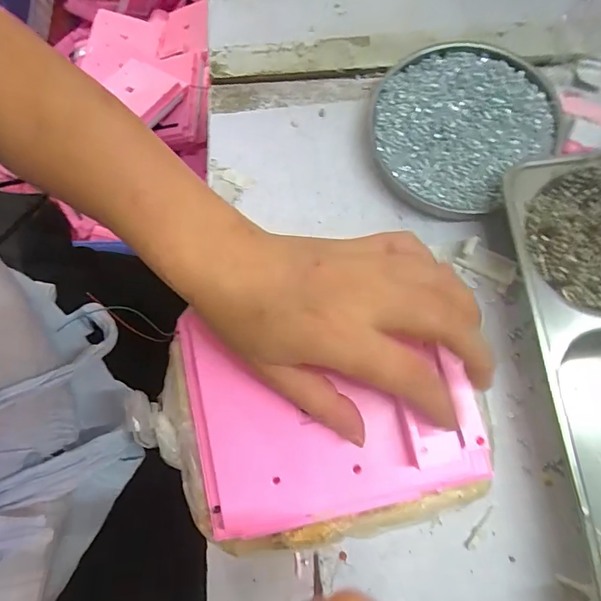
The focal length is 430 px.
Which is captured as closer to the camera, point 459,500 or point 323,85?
point 459,500

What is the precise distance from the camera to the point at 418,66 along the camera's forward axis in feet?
1.075

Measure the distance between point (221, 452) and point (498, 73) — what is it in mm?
332

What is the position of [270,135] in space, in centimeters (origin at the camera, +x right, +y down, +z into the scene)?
(-2.4, -13.2, 34.6)

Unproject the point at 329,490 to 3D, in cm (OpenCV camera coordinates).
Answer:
(1.6, 10.4, 23.5)

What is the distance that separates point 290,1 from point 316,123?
106 millimetres

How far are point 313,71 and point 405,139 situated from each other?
0.099 meters

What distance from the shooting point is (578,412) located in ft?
0.943

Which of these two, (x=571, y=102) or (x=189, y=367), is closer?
(x=189, y=367)

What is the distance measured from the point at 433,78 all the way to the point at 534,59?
0.088 m

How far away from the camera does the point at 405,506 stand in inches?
9.66

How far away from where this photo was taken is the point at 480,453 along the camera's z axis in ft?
0.776

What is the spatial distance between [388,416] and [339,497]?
5.2 cm

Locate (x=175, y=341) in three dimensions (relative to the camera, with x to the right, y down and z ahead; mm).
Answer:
(-80, 26, 274)

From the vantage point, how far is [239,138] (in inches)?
13.69

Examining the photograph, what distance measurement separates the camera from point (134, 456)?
320 mm

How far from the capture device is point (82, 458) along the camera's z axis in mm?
242

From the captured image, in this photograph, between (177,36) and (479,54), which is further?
(177,36)

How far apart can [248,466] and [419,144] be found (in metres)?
0.253

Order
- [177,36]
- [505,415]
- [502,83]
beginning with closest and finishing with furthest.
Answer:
[505,415], [502,83], [177,36]

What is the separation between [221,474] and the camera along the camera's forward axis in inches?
9.47

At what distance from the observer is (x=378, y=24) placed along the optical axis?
14.05 inches

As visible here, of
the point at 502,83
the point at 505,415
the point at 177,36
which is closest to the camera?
the point at 505,415
